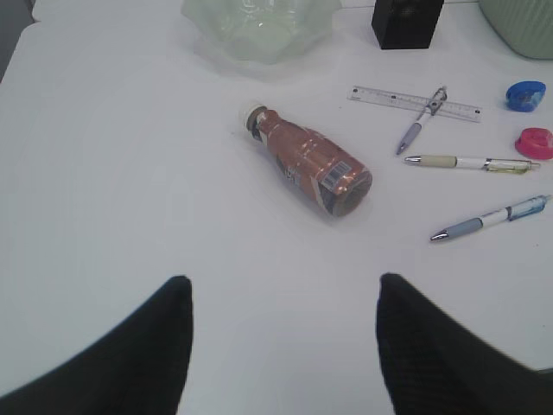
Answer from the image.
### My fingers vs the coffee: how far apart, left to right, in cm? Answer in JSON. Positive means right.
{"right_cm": 2.7}

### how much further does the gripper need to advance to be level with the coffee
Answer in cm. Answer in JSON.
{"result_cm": 29.1}

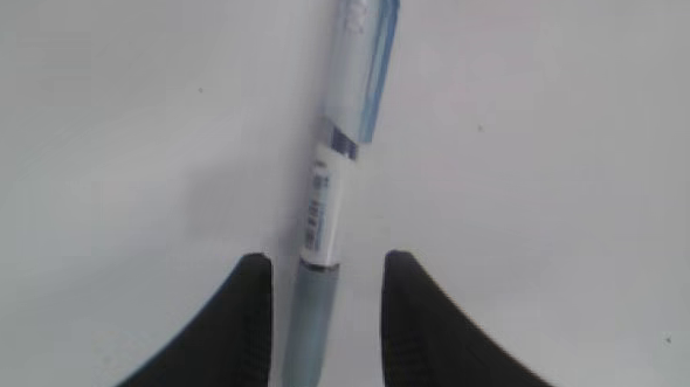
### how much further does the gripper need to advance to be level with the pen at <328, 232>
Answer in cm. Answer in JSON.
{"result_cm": 3.6}

